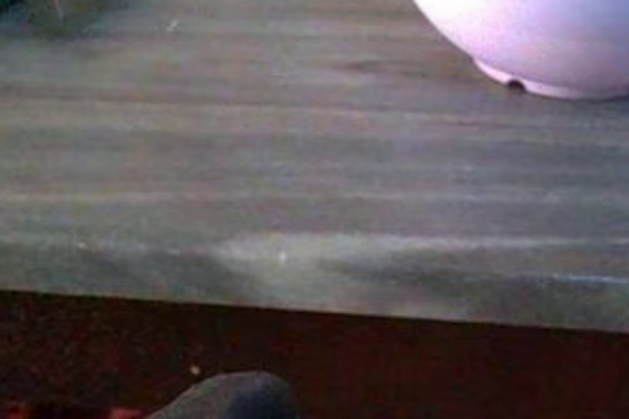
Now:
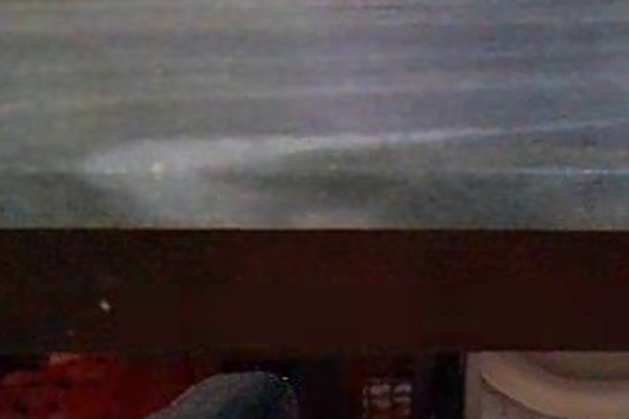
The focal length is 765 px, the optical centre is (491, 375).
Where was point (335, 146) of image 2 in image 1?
[438, 247]
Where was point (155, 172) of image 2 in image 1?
[280, 261]
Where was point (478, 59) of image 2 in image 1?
[562, 176]
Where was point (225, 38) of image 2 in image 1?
[340, 145]
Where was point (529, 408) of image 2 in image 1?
out of view
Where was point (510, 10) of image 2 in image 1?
[590, 133]
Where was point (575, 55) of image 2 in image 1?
out of view
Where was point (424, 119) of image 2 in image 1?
[515, 228]
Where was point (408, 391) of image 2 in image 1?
out of view
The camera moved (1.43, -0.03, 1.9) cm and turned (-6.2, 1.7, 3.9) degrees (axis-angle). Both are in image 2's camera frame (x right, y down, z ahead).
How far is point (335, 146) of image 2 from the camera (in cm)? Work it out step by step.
Same point in image 1: (438, 247)
Lens distortion: small
Corrected for the turn = (438, 247) rotated by (6.2, -1.7, -3.9) degrees = (402, 164)
Disparity in x = 402 - 335 = 67 px
Pixels from centre = 402 - 491 = -89 px
Depth = (focal length * move right - pixels from centre * move ahead) / disparity = (765 * 1.43 - (-89) * 1.9) / 67 = (1093.95 - (-169.1)) / 67 = 1263.05 / 67 = 18.9 cm
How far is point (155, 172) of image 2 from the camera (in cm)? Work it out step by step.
Same point in image 1: (280, 261)
Lens distortion: small
Corrected for the turn = (280, 261) rotated by (6.2, -1.7, -3.9) degrees = (240, 189)
Disparity in x = 240 - 155 = 85 px
Pixels from centre = 240 - 491 = -251 px
Depth = (focal length * move right - pixels from centre * move ahead) / disparity = (765 * 1.43 - (-251) * 1.9) / 85 = (1093.95 - (-476.9)) / 85 = 1570.85 / 85 = 18.5 cm
